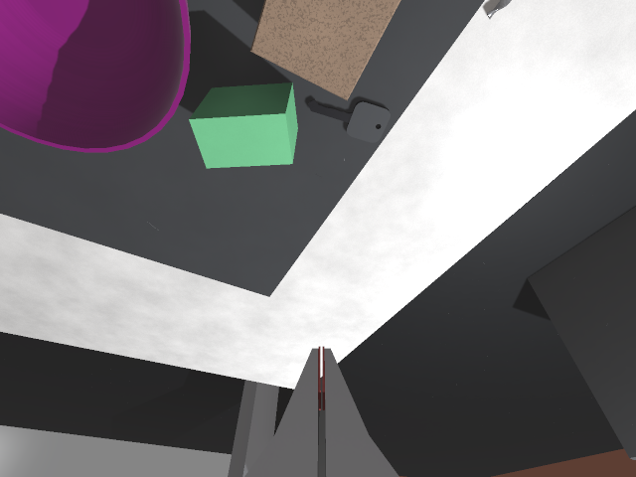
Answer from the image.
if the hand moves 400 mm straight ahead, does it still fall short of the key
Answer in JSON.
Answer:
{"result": false}
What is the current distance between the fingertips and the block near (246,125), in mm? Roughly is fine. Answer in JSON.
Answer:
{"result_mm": 142}
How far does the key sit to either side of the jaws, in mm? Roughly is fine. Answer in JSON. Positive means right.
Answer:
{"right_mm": 28}
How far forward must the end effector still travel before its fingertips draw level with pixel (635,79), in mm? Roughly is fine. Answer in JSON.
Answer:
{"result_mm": 180}
